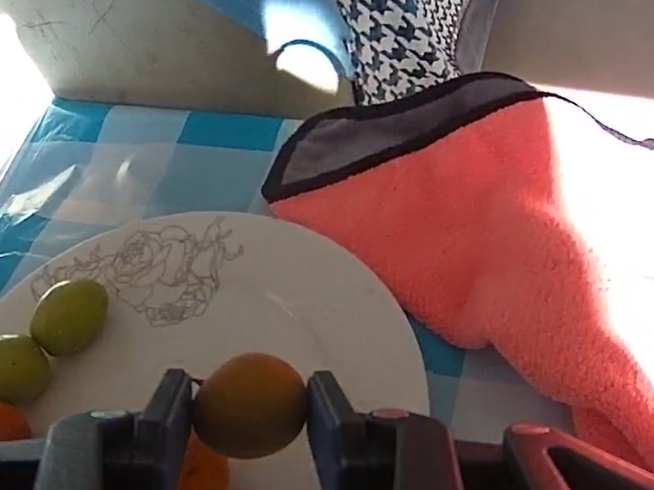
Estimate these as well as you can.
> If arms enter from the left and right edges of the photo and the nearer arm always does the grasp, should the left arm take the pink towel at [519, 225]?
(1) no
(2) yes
1
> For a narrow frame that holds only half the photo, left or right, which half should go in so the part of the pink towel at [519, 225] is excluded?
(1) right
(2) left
2
